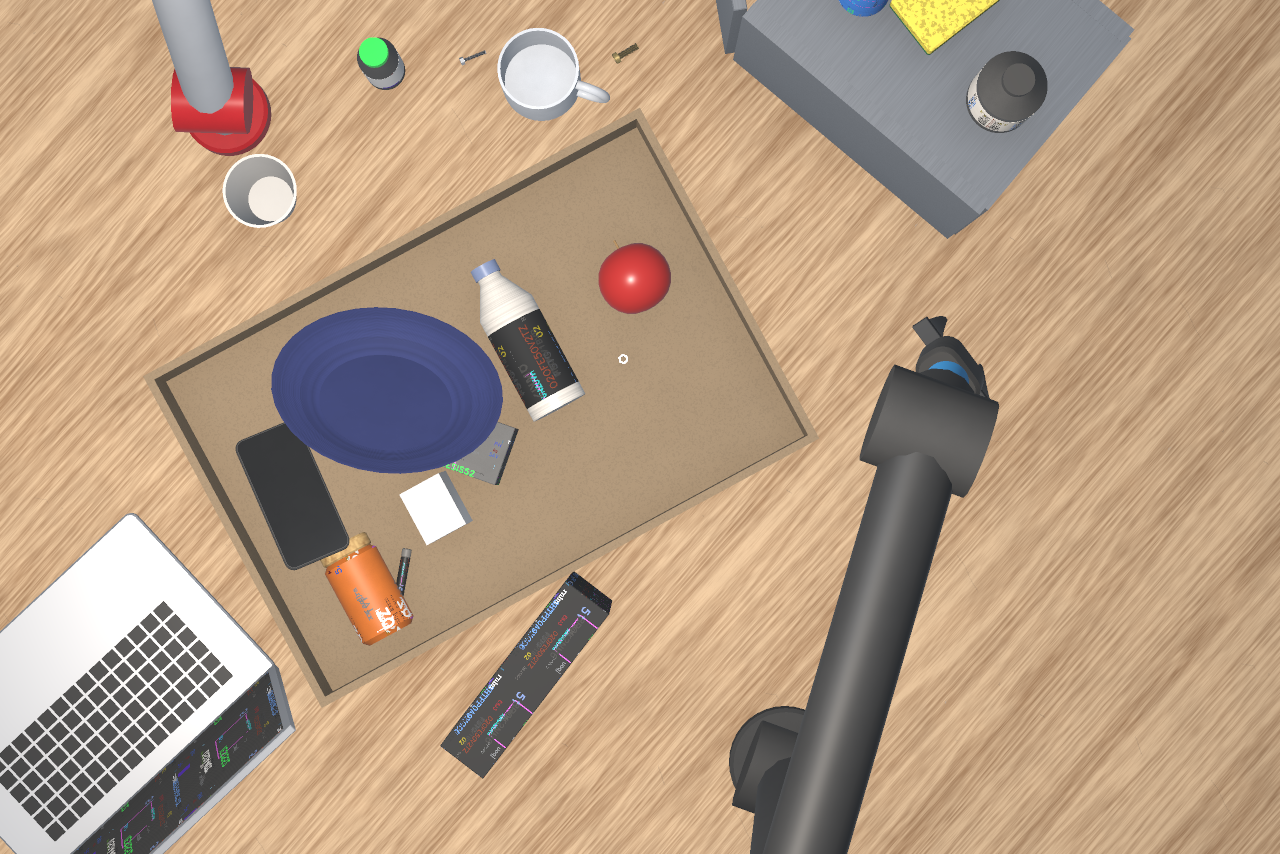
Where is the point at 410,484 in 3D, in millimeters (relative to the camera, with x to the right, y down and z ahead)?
(-250, 63, 2956)

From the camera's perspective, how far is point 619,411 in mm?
2957

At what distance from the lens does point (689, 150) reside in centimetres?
296.4

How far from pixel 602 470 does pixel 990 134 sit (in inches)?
22.88

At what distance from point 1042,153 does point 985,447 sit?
0.639 metres

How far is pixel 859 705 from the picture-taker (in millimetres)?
2386

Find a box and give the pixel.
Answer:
[528,674]

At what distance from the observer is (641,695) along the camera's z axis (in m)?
2.955

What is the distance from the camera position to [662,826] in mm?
2953

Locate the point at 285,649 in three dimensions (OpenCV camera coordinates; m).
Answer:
(-0.386, 0.242, 2.957)

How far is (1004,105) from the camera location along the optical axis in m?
2.569

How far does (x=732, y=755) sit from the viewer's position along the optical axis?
2921 mm

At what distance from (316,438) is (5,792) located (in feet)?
1.799

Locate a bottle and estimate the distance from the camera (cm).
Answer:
[525, 344], 289.5 cm

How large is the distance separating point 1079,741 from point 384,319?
88.0 cm

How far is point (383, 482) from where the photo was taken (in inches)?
116.38
